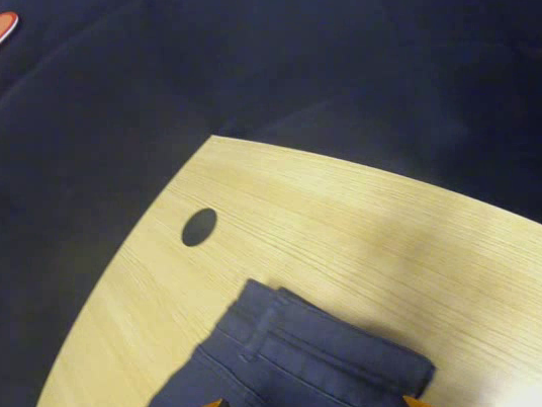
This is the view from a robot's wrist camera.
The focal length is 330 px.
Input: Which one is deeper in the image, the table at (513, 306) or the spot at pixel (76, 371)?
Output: I'd go with the spot at pixel (76, 371).
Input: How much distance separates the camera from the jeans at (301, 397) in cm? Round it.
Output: Close to 19 centimetres.
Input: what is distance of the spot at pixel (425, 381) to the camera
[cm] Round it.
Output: Approximately 17 centimetres.
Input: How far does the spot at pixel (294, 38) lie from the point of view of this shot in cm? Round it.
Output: About 49 centimetres from the camera.
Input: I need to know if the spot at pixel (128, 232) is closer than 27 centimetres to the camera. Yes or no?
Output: No
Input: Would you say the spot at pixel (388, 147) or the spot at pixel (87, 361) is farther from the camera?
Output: That's the spot at pixel (388, 147).
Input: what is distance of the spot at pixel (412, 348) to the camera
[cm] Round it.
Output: Roughly 20 centimetres from the viewpoint.
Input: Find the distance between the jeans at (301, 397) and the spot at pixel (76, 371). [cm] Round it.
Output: Best guess: 40 centimetres.
